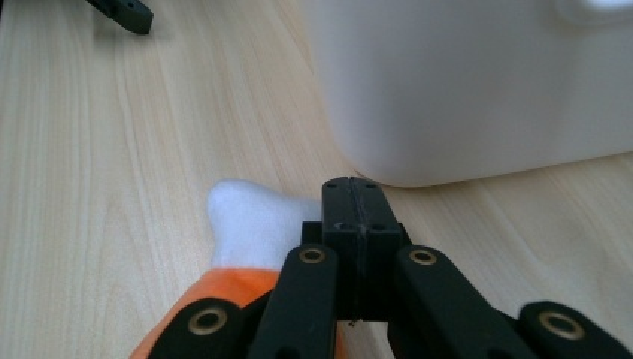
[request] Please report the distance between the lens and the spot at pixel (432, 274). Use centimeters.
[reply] 6.4 cm
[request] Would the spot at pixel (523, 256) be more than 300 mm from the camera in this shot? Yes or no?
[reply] no
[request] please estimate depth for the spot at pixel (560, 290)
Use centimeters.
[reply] 12.0 cm
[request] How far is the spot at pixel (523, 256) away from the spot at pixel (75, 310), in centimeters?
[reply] 18.2 cm
